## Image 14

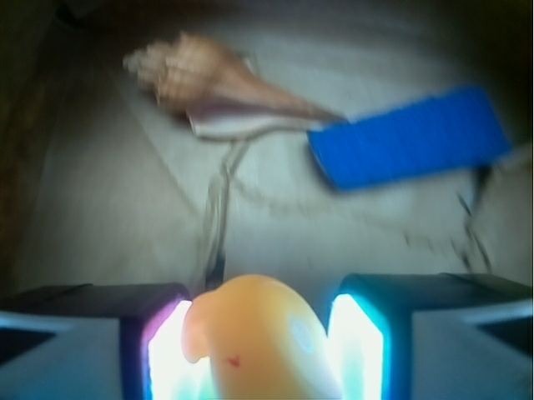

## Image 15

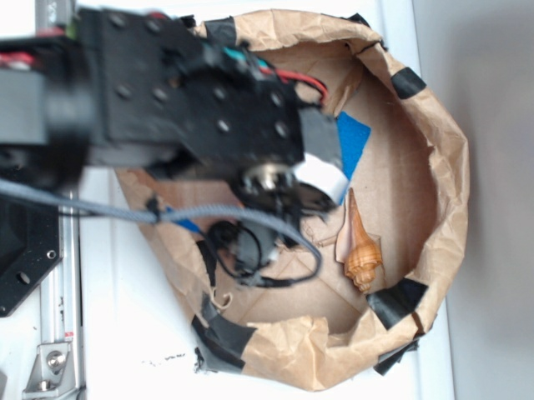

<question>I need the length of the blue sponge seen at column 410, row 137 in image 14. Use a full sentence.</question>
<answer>Lengthwise, the blue sponge seen at column 410, row 137 in image 14 comes in at around 2.6 inches.</answer>
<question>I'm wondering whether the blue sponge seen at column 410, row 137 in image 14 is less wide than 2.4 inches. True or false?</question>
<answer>True.</answer>
